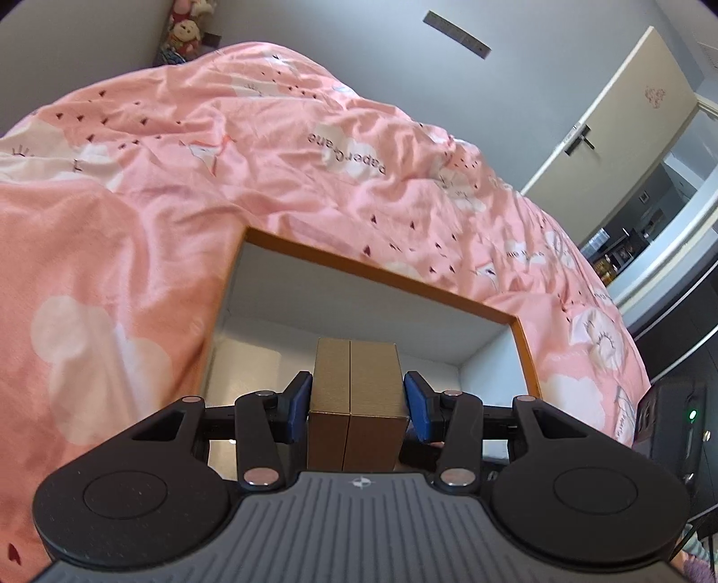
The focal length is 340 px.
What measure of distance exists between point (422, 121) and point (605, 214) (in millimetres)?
1598

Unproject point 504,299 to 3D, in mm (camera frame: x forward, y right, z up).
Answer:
(529, 243, -1)

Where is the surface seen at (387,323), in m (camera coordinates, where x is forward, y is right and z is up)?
(0.343, 0.028, -0.025)

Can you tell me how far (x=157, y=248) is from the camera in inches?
10.24

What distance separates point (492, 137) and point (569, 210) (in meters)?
0.820

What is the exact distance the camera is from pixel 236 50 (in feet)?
2.502

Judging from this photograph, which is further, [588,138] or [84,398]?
[588,138]

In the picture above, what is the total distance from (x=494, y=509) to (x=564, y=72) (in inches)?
92.63

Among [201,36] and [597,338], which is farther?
[201,36]

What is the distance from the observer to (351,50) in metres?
1.570

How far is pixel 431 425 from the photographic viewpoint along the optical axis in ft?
0.319

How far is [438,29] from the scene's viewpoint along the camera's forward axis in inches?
56.14

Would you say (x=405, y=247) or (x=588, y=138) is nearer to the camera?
(x=405, y=247)

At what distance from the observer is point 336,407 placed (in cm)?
12.0

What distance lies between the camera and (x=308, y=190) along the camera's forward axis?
49.0 centimetres

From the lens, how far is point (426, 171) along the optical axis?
73.5 cm

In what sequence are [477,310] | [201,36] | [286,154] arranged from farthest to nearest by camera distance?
[201,36] → [286,154] → [477,310]

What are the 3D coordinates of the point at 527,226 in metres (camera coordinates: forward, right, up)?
(0.960, 0.533, 0.233)

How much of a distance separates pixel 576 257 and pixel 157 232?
4.271 ft

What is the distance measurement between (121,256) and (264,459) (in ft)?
0.851

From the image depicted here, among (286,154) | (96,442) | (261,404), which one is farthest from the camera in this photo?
(286,154)

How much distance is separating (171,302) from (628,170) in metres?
2.737

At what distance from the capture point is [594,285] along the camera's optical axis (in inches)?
37.77
